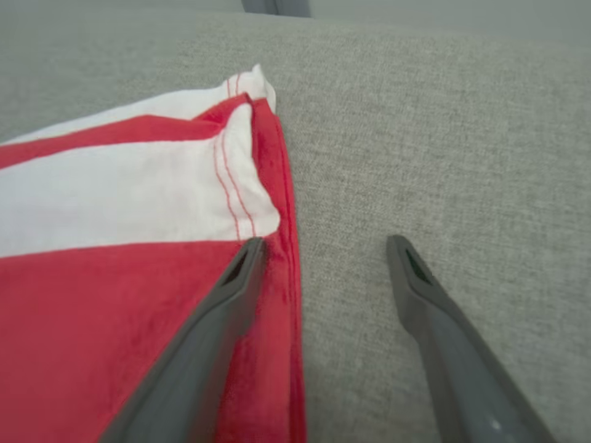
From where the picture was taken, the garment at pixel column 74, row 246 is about 4.8 inches away.
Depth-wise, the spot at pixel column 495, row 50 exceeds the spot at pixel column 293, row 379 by 2.0 inches.
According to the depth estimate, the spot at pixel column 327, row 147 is 4.8 inches from the camera.
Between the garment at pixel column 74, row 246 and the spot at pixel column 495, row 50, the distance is 8.0 inches.
